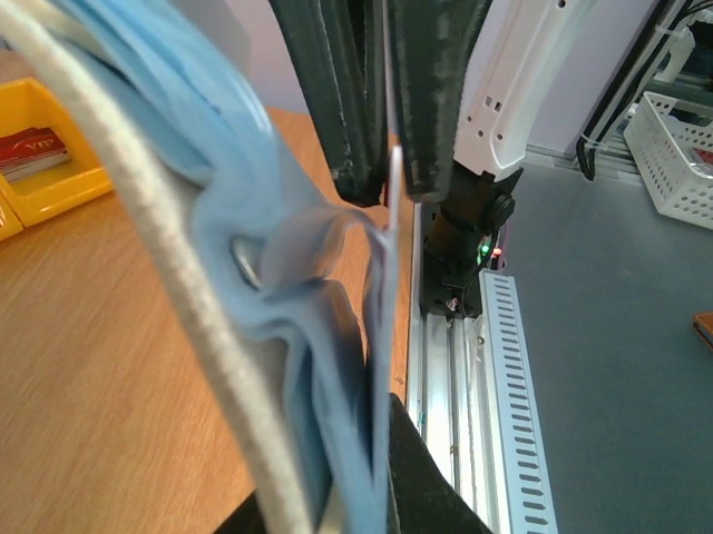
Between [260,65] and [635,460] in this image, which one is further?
[260,65]

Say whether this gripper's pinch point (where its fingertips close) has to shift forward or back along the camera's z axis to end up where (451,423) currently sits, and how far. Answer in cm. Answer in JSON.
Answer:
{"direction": "forward", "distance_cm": 30.9}

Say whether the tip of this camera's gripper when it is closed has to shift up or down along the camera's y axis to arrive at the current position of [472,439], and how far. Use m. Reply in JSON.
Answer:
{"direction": "down", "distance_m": 0.126}

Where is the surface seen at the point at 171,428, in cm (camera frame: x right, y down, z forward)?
(-15.0, 13.7, 35.8)

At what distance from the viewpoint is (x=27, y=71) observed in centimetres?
67.9

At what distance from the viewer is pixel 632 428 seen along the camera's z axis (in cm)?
42.6

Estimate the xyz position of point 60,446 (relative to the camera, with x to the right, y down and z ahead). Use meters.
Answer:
(-0.227, 0.142, 0.336)

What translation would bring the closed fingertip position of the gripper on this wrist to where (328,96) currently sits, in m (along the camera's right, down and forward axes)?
(-0.005, -0.062, -0.022)

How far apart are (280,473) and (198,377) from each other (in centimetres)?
36.2

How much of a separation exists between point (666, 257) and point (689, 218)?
4.35 inches

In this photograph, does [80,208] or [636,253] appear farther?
[636,253]

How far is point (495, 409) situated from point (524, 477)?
6.2 centimetres

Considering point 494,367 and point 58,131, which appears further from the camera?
point 58,131

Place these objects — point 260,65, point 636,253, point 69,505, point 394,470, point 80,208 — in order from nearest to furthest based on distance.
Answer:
point 394,470, point 69,505, point 80,208, point 636,253, point 260,65

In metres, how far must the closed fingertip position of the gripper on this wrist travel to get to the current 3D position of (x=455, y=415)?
0.34

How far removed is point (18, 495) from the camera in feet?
1.02

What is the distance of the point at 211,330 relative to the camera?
0.07m

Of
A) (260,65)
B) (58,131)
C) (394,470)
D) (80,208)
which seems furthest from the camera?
(260,65)

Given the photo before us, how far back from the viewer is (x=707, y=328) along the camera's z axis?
51.3 centimetres

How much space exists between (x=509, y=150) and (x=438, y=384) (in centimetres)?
23.2

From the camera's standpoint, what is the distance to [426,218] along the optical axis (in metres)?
0.58

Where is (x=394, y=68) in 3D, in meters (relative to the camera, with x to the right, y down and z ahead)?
(0.007, -0.032, 0.070)

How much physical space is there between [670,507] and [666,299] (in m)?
0.28

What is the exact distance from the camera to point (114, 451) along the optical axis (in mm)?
339

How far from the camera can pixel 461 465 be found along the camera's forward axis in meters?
0.38

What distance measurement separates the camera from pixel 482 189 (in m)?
0.43

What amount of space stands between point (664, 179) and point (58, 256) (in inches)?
33.32
